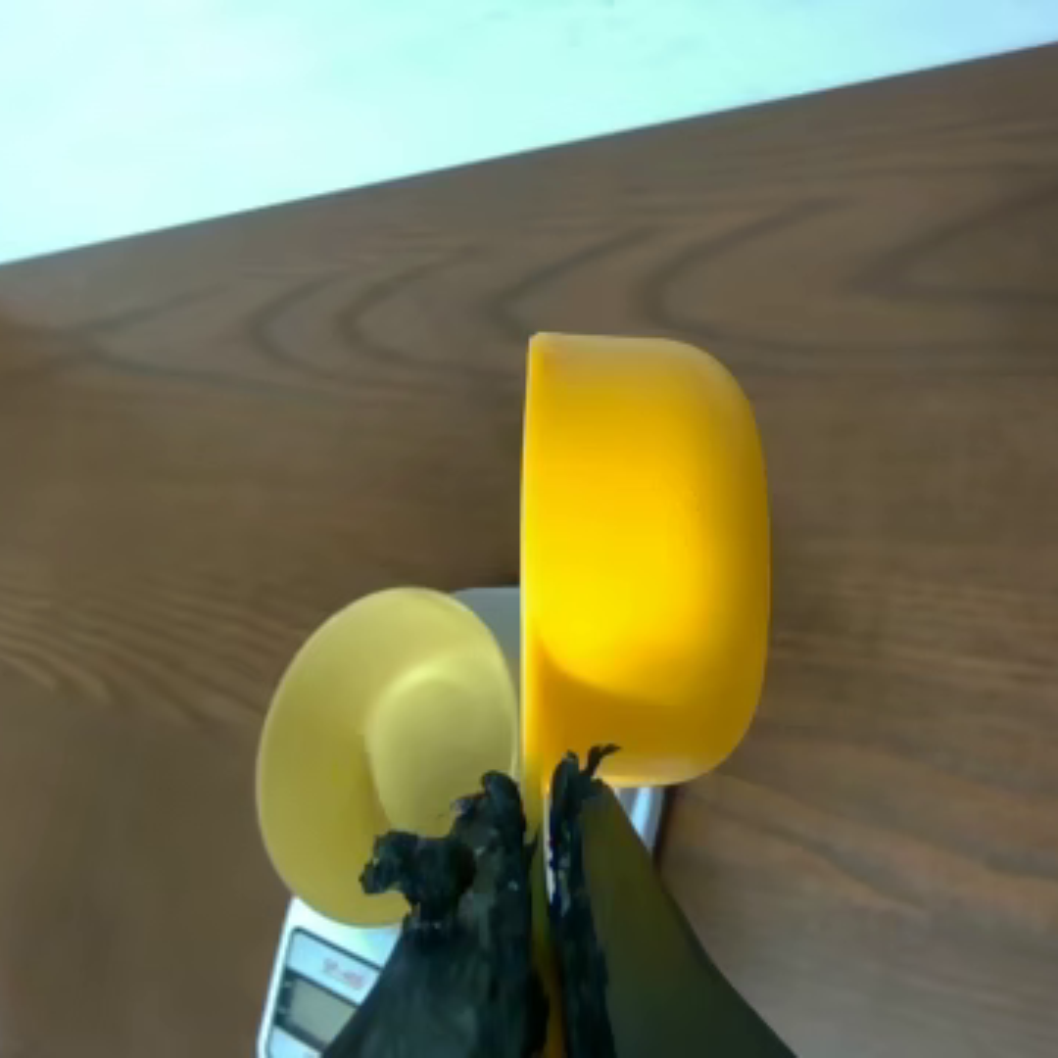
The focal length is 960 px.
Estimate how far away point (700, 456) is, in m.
0.113
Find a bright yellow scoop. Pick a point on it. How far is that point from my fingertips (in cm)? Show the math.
Where the fingertips would meet: at (509, 874), depth ≈ 9.5 cm
Bright yellow scoop: at (642, 474), depth ≈ 11.1 cm
Forward = object depth - fingertip depth = 11.1 - 9.5 = 1.6 cm
Right of the fingertips ≈ 1.5 cm
Down from the fingertips ≈ -4.1 cm
Straight-line distance = √(forward² + right² + down²) = √(1.6² + 1.5² + (-4.1)²) = 4.6 cm
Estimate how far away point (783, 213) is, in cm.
43.3
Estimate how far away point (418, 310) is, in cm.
53.9
